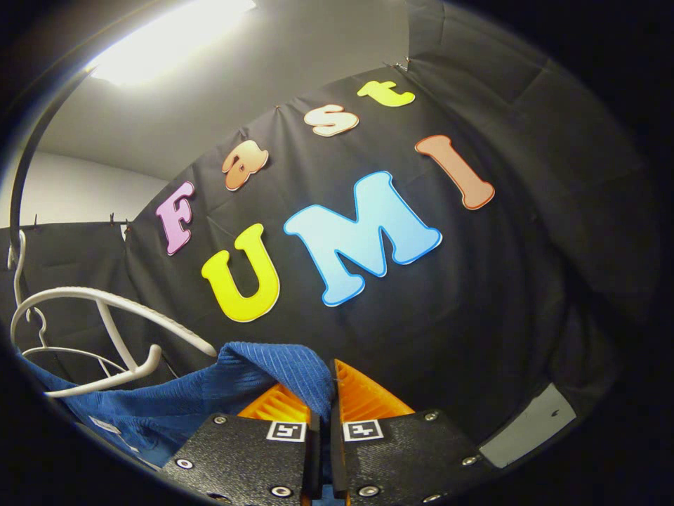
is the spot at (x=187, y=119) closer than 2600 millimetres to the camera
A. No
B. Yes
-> B.
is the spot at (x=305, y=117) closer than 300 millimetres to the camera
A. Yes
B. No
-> B.
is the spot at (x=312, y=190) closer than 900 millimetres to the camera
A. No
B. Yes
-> B.
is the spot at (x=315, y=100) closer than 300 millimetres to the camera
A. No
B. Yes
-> A.
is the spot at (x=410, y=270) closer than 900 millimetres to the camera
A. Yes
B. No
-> A.
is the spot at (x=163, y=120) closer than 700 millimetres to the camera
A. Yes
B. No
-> B.
